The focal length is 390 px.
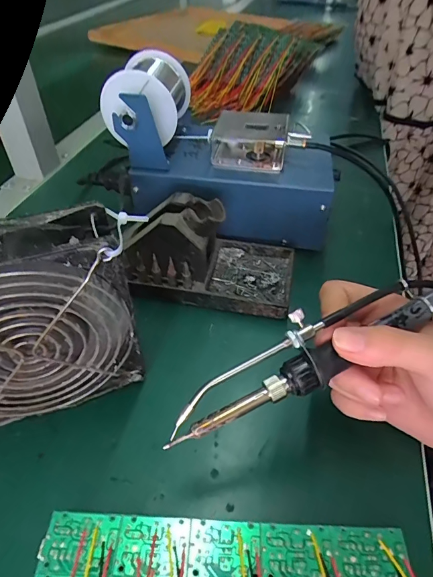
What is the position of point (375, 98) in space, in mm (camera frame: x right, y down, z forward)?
(262, -314, 650)

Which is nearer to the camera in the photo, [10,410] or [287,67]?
[10,410]

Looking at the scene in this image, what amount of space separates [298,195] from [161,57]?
0.186m

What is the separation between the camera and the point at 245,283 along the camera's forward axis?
333 millimetres

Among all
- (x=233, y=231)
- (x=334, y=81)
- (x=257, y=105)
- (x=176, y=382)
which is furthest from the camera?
(x=334, y=81)

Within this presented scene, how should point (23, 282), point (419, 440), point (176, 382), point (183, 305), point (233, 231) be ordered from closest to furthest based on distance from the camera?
point (23, 282), point (419, 440), point (176, 382), point (183, 305), point (233, 231)

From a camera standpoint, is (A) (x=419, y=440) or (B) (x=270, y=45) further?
(B) (x=270, y=45)

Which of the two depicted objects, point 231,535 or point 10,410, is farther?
point 10,410

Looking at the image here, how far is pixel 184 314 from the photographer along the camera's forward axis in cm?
31.9

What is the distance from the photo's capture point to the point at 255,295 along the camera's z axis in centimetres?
32.6

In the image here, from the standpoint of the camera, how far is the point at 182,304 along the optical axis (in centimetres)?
32.3

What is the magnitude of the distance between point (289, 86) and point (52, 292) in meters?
0.672

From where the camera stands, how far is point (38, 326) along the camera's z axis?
205 mm

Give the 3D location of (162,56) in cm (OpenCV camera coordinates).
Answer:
(-5.0, -21.5, 36.3)

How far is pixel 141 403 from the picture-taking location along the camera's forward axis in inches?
10.61

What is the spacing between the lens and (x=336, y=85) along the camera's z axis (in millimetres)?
807

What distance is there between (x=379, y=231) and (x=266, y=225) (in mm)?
124

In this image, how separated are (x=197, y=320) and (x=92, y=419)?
0.348 feet

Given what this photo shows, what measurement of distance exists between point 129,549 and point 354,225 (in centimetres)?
34.4

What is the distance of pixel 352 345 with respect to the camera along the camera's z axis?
194 millimetres

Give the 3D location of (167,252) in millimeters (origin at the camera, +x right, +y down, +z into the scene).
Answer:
(-38, -28, 305)

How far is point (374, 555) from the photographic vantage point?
0.622ft

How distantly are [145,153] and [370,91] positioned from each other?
20.09 inches
